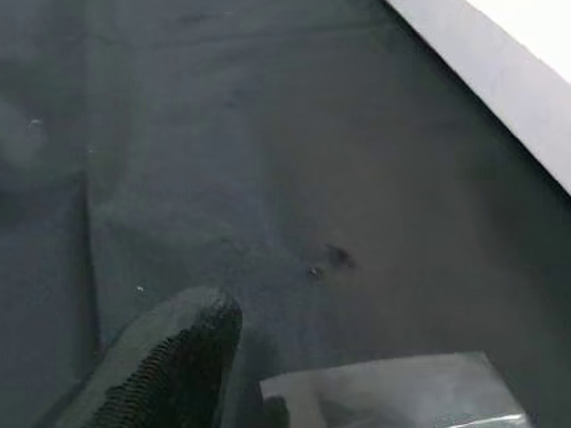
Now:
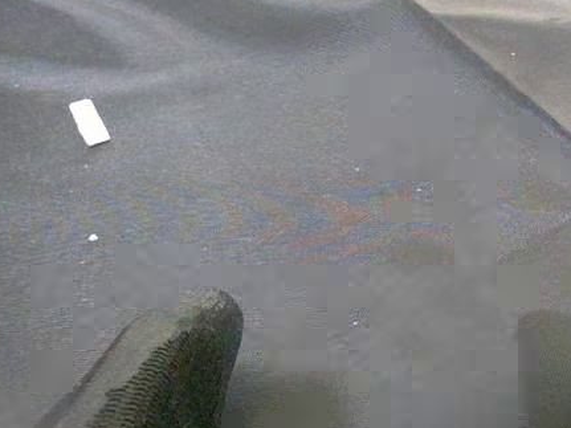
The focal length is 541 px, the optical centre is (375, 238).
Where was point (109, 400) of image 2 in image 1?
on the gripper
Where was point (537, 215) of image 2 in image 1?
out of view
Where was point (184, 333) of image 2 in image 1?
on the gripper
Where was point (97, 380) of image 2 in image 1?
on the gripper
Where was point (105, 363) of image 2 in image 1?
on the gripper
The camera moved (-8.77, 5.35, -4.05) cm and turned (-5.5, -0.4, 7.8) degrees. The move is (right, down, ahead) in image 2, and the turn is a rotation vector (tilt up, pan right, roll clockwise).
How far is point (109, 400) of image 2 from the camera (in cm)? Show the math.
Same point in image 1: it moves with the camera, so can't triangulate
Estimated depth ~ 6.4 cm
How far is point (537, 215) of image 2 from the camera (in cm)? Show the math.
Same point in image 1: out of view, so can't triangulate
Estimated depth ~ 14.3 cm
